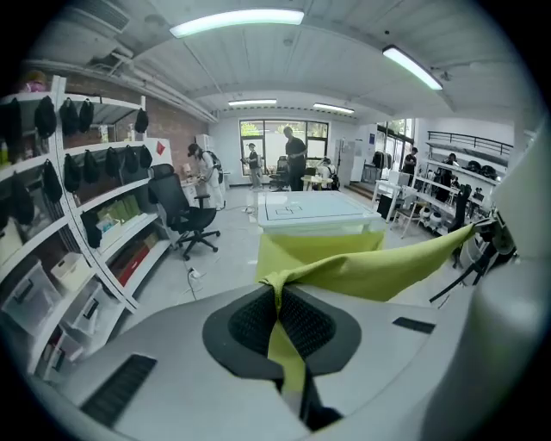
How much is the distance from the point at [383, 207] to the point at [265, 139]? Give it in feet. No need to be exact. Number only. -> 22
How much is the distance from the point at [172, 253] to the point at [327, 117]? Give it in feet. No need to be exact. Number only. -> 30
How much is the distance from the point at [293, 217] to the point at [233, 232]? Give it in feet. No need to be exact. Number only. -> 8
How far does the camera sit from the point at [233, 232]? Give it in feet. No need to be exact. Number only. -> 10
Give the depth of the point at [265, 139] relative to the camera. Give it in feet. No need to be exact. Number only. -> 23
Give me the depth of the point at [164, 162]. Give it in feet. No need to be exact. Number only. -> 6
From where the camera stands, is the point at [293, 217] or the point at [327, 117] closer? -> point at [293, 217]
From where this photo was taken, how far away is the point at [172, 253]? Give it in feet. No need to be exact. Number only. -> 7
